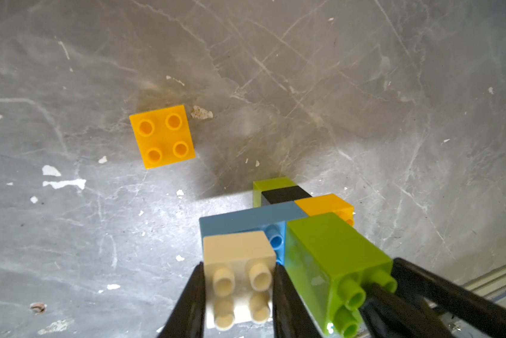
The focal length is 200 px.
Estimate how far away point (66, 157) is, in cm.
12.7
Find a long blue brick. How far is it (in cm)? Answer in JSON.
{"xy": [266, 218], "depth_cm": 12.0}
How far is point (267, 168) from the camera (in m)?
0.167
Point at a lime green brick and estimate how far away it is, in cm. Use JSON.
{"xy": [334, 263], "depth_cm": 8.4}
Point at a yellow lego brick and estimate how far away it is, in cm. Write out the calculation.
Pixel: (160, 127)
Endpoints: (137, 142), (189, 130)
Apparent size = √((189 - 137)² + (142 - 130)²) = 53 px
Physical size ≈ 3.1 cm
Depth = focal length × physical size / apparent size = 200 × 3.1 / 53 = 11.7 cm
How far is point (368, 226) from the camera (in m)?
0.221
